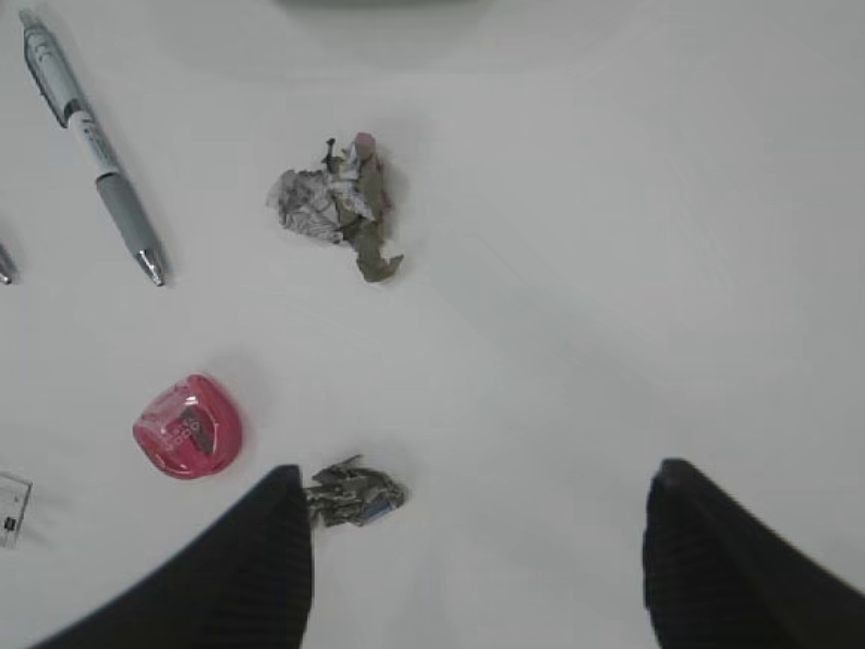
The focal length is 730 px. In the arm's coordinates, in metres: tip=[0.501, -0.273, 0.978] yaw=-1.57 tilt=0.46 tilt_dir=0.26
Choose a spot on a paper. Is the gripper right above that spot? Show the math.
Paper: at (336, 202)
Spot straight below the gripper: (520, 396)
Error right in the picture ~ -0.079 m
Error up in the picture ~ 0.085 m
Picture right, in the arm's axes = (cos(yaw), sin(yaw)) = (cos(-1.57), sin(-1.57)) = (0.001, -1.000)
Picture up, in the arm's axes = (-sin(yaw), cos(yaw)) = (1.000, 0.001)
Move = error right * picture right + error up * picture up = -0.079 * (0.001, -1.000) + 0.085 * (1.000, 0.001) = (0.085, 0.079) m
Target = tip + move = (0.501, -0.273) + (0.085, 0.079) = (0.586, -0.194) m
Distance to move = sqrt(0.085**2 + 0.079**2) = 0.116 m
Lined up (within 0.02 m)? 0.116 >= 0.02, so no
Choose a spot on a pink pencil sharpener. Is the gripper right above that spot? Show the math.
Pink pencil sharpener: at (187, 431)
Spot straight below the gripper: (520, 396)
Error right in the picture ~ -0.139 m
Error up in the picture ~ -0.013 m
Picture right, in the arm's axes = (cos(yaw), sin(yaw)) = (cos(-1.57), sin(-1.57)) = (0.001, -1.000)
Picture up, in the arm's axes = (-sin(yaw), cos(yaw)) = (1.000, 0.001)
Move = error right * picture right + error up * picture up = -0.139 * (0.001, -1.000) + (-0.013) * (1.000, 0.001) = (-0.013, 0.139) m
Target = tip + move = (0.501, -0.273) + (-0.013, 0.139) = (0.488, -0.134) m
Distance to move = sqrt((-0.013)**2 + 0.139**2) = 0.140 m
Lined up (within 0.02 m)? 0.140 >= 0.02, so no
